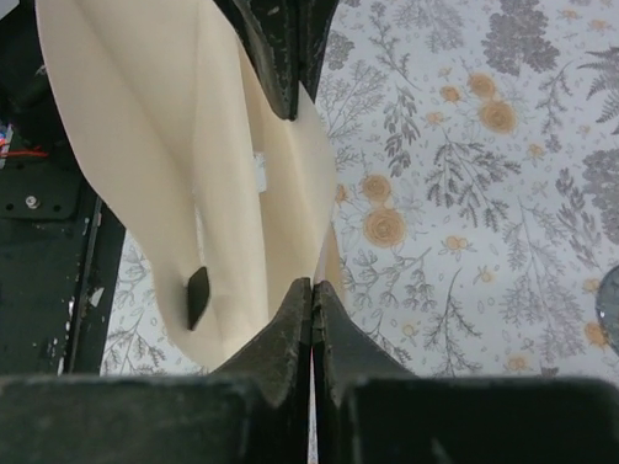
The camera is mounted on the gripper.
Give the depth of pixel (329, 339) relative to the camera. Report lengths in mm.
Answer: I'd say 96 millimeters.
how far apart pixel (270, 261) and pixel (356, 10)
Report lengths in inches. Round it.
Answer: It comes to 18 inches.
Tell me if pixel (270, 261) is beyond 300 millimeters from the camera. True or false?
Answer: false
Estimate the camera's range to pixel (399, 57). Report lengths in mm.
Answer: The depth is 523 millimeters.
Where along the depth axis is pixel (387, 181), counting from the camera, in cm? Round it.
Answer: Roughly 46 centimeters.
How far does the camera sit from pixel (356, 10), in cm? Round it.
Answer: Its depth is about 54 centimeters.
